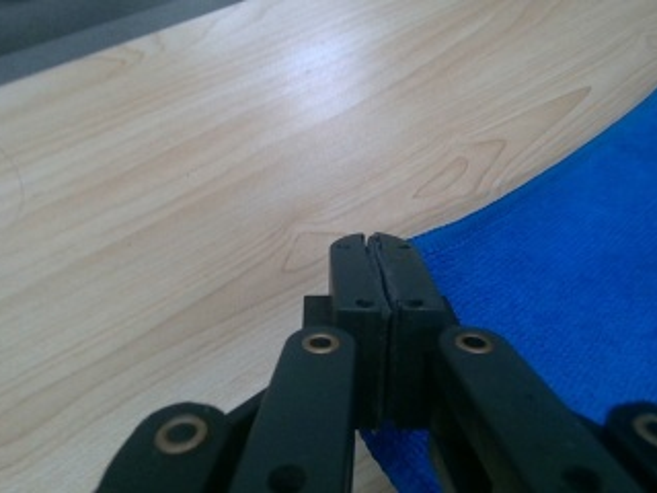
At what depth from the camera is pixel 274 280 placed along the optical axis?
17.6cm

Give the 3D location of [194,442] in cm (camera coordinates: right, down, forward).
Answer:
(-1.7, 2.5, 5.7)

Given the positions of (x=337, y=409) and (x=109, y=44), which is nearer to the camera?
(x=337, y=409)

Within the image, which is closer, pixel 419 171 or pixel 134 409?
pixel 134 409

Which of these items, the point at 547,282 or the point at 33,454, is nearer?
the point at 33,454

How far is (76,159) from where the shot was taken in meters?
0.210

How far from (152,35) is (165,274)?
170 millimetres

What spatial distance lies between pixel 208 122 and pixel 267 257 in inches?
3.49

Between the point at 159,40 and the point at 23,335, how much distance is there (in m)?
0.189

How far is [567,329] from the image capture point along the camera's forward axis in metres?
0.169

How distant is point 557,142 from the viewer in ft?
0.731

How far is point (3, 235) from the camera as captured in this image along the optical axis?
18.5 centimetres

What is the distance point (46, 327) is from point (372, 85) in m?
0.193

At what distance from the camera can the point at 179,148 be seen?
21.5cm

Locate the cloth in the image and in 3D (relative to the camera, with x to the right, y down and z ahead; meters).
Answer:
(629,255), at (0.125, 0.004, 0.186)

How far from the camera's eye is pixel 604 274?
18.1 cm

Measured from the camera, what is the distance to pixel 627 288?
0.178 m

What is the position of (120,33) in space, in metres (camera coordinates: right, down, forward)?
(-0.605, -0.617, 1.276)
